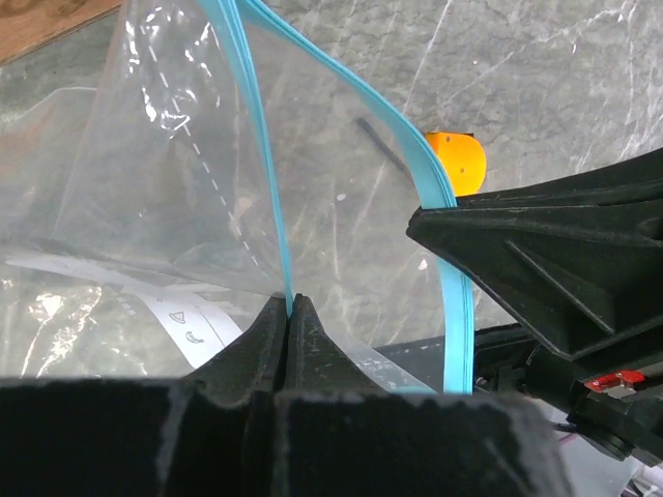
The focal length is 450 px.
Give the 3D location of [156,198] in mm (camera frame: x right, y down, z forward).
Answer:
(-116, -33, 291)

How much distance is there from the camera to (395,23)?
349 mm

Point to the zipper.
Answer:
(457, 331)

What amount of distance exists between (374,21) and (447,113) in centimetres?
9.9

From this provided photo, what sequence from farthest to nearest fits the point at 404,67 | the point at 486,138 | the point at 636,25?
the point at 636,25 → the point at 486,138 → the point at 404,67

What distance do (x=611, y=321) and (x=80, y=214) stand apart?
282 millimetres

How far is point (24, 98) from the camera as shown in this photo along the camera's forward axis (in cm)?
24.7

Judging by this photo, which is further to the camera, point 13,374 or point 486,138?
point 486,138

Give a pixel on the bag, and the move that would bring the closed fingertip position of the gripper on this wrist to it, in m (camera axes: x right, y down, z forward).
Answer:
(165, 186), offset (-0.098, -0.059, 0.144)

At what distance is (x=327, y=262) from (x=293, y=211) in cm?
5.2

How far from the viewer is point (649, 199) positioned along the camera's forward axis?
0.14m

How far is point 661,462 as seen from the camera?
0.36 metres

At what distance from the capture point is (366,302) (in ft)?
1.27

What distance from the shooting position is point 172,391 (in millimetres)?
34

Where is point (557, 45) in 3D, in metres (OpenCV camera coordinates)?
(0.215, -0.194, 0.433)

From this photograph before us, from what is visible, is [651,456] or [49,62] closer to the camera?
[49,62]

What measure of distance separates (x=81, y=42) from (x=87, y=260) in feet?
0.43

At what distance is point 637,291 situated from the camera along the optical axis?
15.3cm

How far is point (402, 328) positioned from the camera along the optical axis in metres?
0.41
